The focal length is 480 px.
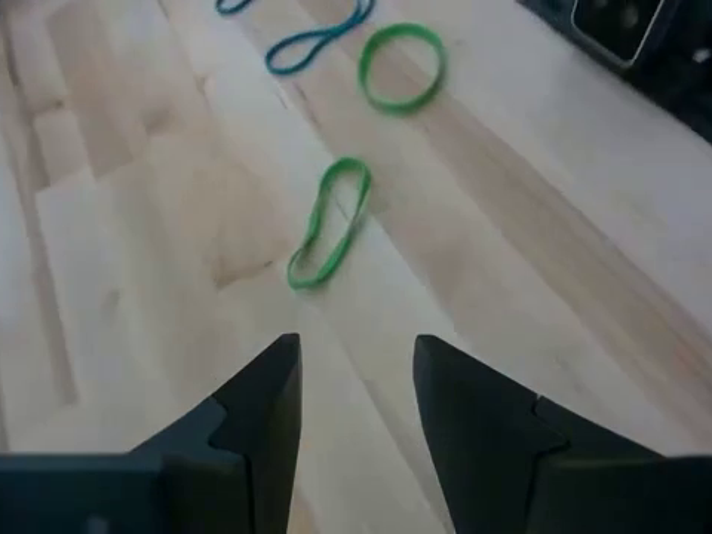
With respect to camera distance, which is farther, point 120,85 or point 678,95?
point 120,85

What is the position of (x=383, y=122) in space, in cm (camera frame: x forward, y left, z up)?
(26.9, -1.4, 8.0)

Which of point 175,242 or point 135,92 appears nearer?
point 175,242

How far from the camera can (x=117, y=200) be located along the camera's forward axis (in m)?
0.28

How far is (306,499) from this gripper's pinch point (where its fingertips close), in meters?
0.11

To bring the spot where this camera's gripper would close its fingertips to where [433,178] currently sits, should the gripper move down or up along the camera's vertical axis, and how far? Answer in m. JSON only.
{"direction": "up", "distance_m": 0.065}

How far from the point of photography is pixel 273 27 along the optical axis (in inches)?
12.75

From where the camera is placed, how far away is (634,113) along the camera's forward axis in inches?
9.46

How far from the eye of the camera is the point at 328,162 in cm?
26.5

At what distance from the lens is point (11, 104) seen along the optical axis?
13.81 inches

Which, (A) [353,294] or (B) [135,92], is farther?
(B) [135,92]

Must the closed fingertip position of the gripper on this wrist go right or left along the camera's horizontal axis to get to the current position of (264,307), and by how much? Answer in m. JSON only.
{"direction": "left", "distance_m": 0.046}

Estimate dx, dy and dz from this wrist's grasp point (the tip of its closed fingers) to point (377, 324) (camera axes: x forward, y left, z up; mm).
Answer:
(110, -8, -6)

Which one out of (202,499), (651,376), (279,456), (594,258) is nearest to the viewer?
(202,499)

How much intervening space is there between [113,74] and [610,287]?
347 mm

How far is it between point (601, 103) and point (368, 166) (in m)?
0.12

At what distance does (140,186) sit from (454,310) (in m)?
0.20

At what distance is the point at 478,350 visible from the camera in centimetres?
20.6

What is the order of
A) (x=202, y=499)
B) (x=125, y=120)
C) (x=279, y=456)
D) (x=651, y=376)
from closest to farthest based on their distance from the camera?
1. (x=202, y=499)
2. (x=279, y=456)
3. (x=651, y=376)
4. (x=125, y=120)

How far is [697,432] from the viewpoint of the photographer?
7.09 inches

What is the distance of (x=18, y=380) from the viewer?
244 mm

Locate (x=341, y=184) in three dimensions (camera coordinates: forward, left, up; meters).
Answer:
(0.256, 0.008, 0.044)

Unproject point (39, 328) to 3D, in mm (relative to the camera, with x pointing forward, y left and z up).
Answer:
(256, 179, -35)

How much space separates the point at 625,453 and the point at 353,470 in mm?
151

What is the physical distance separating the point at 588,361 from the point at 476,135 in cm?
12.2

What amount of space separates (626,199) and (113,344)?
25.8cm

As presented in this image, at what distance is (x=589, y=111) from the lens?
24.6 centimetres
